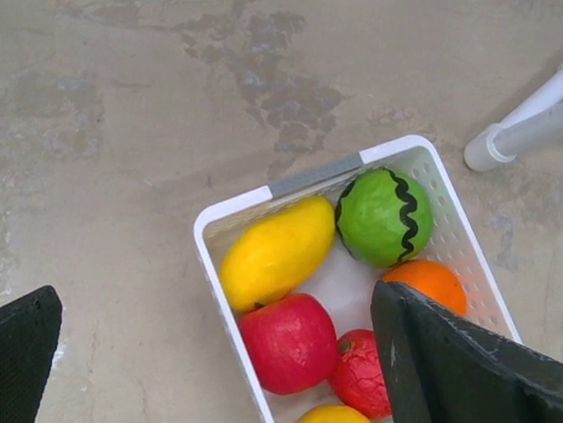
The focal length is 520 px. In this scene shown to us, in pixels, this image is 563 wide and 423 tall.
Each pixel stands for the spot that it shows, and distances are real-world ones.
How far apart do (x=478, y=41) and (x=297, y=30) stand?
0.21 metres

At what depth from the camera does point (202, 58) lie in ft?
1.57

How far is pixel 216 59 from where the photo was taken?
0.48 metres

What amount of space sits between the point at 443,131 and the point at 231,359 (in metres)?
0.31

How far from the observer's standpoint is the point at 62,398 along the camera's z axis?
0.39 m

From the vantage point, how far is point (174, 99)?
1.525 feet

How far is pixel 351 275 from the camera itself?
47.6 cm

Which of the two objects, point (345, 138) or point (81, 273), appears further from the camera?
point (345, 138)

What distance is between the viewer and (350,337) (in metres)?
0.42

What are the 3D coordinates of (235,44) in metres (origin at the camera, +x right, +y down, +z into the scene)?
(-0.044, -0.160, 0.492)

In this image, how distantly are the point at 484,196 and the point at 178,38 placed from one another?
1.113 feet

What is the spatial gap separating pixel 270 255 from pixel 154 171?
13.2 centimetres

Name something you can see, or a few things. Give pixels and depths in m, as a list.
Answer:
- striped green melon (385, 217): 0.409 m
- tray (311, 178): 0.394 m
- yellow mango (276, 253): 0.402 m
- red apple (289, 343): 0.375 m

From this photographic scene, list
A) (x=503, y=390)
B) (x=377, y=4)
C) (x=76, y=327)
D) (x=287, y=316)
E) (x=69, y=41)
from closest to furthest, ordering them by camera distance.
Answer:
(x=503, y=390) → (x=287, y=316) → (x=76, y=327) → (x=69, y=41) → (x=377, y=4)

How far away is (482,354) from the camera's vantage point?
9.5cm

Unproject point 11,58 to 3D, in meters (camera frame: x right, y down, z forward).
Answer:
(-0.233, -0.132, 0.431)

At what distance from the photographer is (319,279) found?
46.7 cm

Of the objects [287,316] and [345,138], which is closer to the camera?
[287,316]
